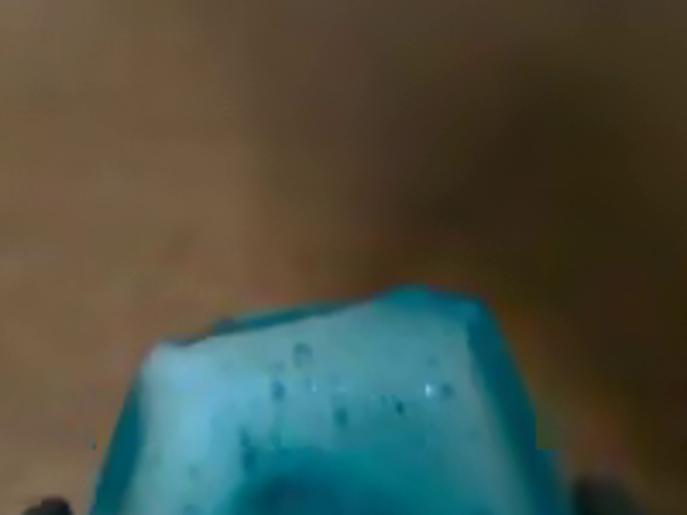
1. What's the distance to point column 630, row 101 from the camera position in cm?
Approximately 35.0 centimetres.
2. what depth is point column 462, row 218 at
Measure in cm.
Approximately 33.4 centimetres.
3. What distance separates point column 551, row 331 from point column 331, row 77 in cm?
Approximately 10.1 centimetres.
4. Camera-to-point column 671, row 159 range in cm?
Approximately 34.7 centimetres.
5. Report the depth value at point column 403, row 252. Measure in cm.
Approximately 32.9 centimetres.
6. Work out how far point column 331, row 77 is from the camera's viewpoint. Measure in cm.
Approximately 34.1 centimetres.
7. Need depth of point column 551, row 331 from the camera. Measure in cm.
Approximately 32.9 centimetres.
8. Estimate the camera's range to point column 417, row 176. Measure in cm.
Approximately 33.6 centimetres.
